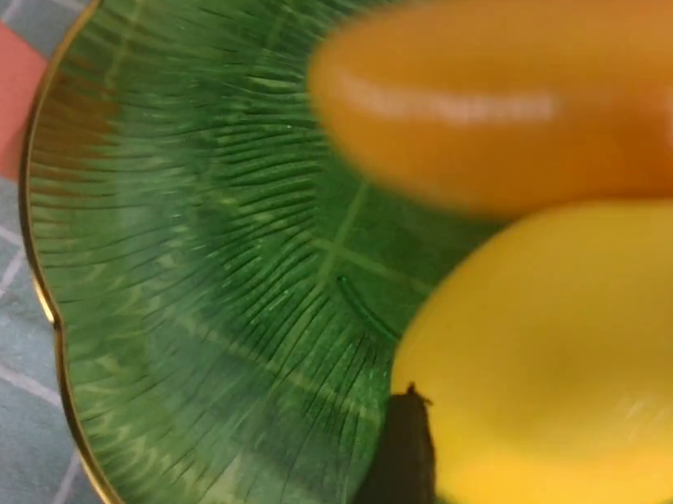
How far off is pixel (158, 273) from whoever took this picture? Use m. 0.226 meters
How far off is the lemon near (585, 356) from whoever took this picture? Use m. 0.119 meters
How far off is pixel (326, 202) from whoever took this picture? Use m. 0.225 meters
How far off is pixel (346, 228) from whoever took this picture? Use m. 0.222 meters
How far off is pixel (84, 114) from whoever took this picture? Use m. 0.219 meters
How far off is pixel (170, 405) from whoever took this picture? Use m. 0.209 meters
